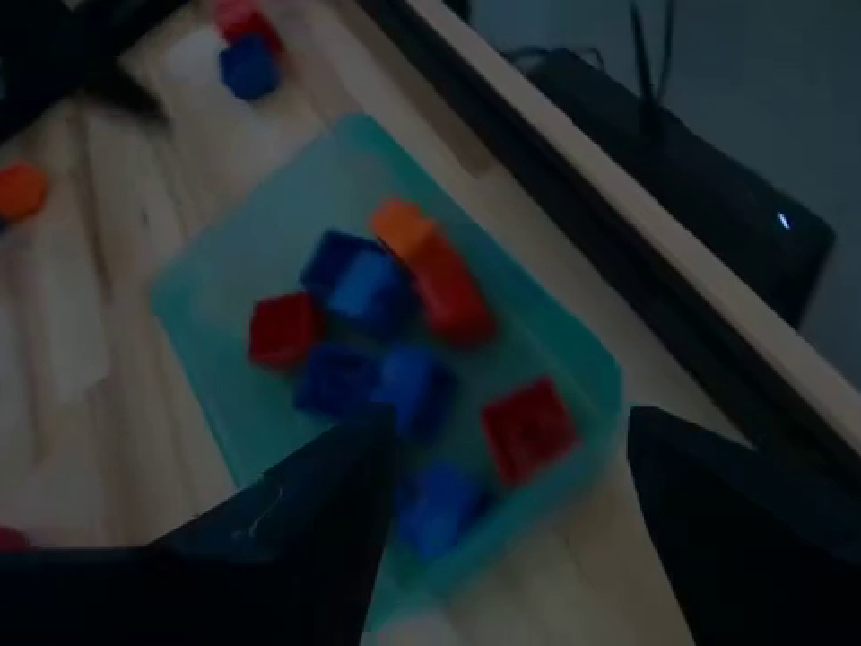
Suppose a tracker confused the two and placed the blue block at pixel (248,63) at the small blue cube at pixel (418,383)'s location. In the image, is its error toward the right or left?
Right.
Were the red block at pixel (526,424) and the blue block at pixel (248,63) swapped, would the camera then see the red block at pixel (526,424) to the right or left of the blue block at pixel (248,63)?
Left.
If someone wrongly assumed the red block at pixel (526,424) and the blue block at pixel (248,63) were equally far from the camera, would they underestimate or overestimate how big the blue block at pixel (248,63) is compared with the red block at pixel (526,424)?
Underestimate.
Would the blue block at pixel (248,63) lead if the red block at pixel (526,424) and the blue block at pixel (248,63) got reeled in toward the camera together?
No.
